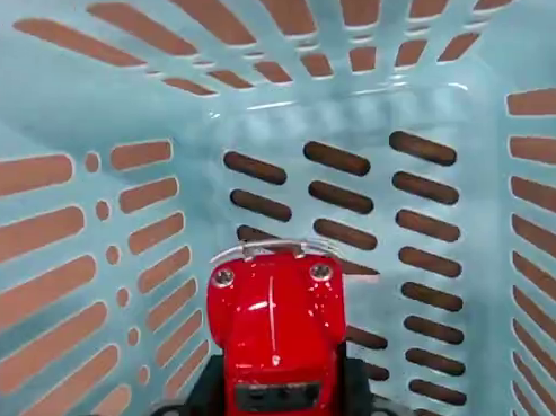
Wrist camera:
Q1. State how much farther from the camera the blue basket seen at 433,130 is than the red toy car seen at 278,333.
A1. about 10.2 centimetres

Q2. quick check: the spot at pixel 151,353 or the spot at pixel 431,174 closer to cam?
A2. the spot at pixel 151,353

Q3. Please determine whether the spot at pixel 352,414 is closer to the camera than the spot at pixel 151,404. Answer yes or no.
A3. yes

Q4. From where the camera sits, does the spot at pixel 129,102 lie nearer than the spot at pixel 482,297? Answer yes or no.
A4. yes

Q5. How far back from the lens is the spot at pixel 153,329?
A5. about 20.8 centimetres

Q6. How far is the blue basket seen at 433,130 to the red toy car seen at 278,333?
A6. about 15.3 centimetres

